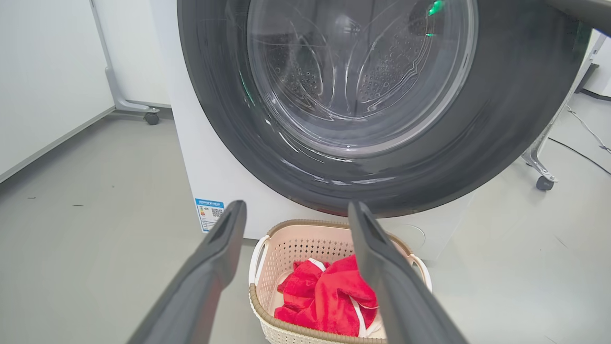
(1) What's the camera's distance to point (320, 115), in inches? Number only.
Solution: 18.0
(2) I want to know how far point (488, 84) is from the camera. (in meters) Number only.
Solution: 0.340
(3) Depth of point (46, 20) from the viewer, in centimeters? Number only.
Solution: 74.0
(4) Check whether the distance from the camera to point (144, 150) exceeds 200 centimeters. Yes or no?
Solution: No
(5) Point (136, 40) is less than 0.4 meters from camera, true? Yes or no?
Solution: No
